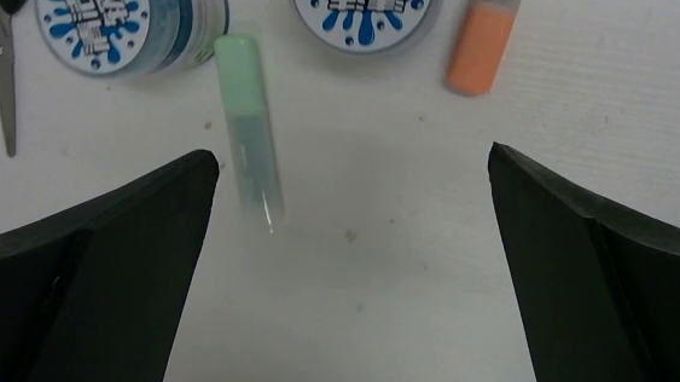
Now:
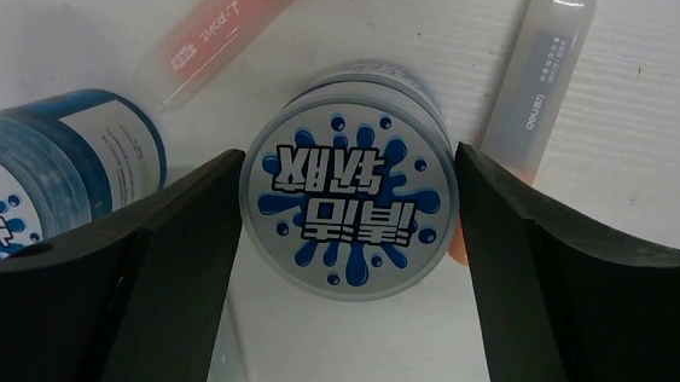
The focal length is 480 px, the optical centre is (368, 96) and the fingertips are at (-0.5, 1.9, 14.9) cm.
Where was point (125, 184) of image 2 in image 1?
[202, 13]
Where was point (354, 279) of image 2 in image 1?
[364, 40]
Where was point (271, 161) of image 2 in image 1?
out of view
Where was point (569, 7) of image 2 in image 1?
out of view
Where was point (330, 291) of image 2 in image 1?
[346, 51]
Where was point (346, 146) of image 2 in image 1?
out of view
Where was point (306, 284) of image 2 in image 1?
[329, 45]
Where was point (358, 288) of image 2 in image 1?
[366, 47]
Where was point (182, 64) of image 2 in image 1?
out of view
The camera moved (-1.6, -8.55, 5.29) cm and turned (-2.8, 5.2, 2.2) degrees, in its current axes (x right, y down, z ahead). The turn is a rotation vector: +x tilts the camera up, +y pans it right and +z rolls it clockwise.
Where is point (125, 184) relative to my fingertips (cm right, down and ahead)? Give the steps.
Match in image 1: (202, 13)
Lens distortion: small
With the camera's turn undone = (202, 13) rotated by (2.8, -5.2, -2.2) degrees = (146, -7)
Disparity in y = -7 - 184 = -191 px
Pixels from centre = -7 - 96 = -103 px
Depth = (focal length * move down - pixels from centre * move ahead) / disparity = (480 * (-8.55) - (-103) * 5.29) / (-191) = (-4104 - (-544.87)) / (-191) = -3559.13 / (-191) = 18.6 cm
Right of the camera = (x - centre x) * depth / focal length = (125 - 368) * 18.6 / 480 = -9.4 cm
Down from the camera = (y - centre y) * depth / focal length = (184 - 96) * 18.6 / 480 = 3.4 cm
Offset = (right, down, depth) - fingertips = (-9.4, 3.4, 18.6) - (-0.5, 1.9, 14.9) = (-8.9, 1.5, 3.7) cm
Is that point where the fingertips would close? no
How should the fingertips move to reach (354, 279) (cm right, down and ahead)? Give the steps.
Match in image 1: (364, 40)
Lens distortion: small
With the camera's turn undone = (364, 40) rotated by (2.8, -5.2, -2.2) degrees = (317, 17)
Disparity in y = 17 - 279 = -262 px
Pixels from centre = 17 - 96 = -79 px
Depth = (focal length * move down - pixels from centre * move ahead) / disparity = (480 * (-8.55) - (-79) * 5.29) / (-262) = (-4104 - (-417.91)) / (-262) = -3686.09 / (-262) = 14.1 cm
Right of the camera = (x - centre x) * depth / focal length = (354 - 368) * 14.1 / 480 = -0.4 cm
Down from the camera = (y - centre y) * depth / focal length = (279 - 96) * 14.1 / 480 = 5.4 cm
Offset = (right, down, depth) - fingertips = (-0.4, 5.4, 14.1) - (-0.5, 1.9, 14.9) = (0.1, 3.5, -0.8) cm
Is that point where the fingertips would close? maybe
